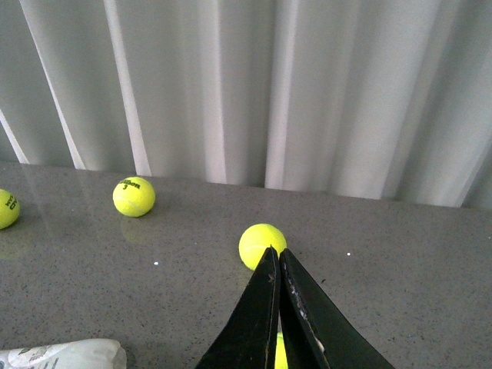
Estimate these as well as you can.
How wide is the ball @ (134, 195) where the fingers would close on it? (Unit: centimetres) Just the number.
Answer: 7
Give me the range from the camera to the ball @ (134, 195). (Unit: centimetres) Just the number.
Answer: 50
